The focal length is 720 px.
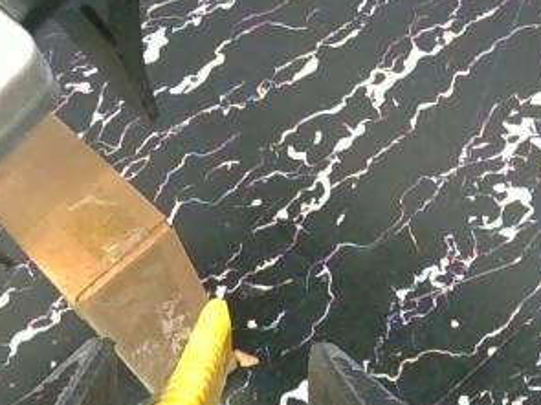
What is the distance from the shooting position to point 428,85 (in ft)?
1.789

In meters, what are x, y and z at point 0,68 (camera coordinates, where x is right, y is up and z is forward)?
(-0.056, 0.028, 0.149)

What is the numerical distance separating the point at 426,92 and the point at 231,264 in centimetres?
19.4

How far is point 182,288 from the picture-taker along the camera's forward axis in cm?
32.9

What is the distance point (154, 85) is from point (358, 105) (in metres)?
0.159

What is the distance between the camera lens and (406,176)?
0.507 meters

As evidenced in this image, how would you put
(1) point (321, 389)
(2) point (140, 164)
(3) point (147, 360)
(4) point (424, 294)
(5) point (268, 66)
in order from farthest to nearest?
(5) point (268, 66) > (2) point (140, 164) > (4) point (424, 294) > (3) point (147, 360) > (1) point (321, 389)

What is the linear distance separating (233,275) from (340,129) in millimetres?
137

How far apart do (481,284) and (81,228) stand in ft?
0.897

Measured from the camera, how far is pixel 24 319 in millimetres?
476

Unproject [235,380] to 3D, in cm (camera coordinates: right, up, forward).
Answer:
(-2.2, -11.1, 44.2)

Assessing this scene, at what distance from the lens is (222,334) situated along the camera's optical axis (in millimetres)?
165

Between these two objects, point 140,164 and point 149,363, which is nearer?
point 149,363

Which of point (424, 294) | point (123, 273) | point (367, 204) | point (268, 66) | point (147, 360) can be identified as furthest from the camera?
point (268, 66)

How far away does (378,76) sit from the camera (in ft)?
1.816

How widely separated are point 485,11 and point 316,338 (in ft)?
0.969

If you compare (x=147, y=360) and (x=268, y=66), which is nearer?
(x=147, y=360)

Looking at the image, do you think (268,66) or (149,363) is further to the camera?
(268,66)

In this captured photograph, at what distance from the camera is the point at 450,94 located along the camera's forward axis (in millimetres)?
539

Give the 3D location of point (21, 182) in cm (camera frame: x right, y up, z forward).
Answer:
(-10.9, 0.9, 30.8)

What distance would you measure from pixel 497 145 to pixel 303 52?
16.4 cm

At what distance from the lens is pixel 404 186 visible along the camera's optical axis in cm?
50.3

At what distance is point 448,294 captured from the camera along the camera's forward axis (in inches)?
18.11
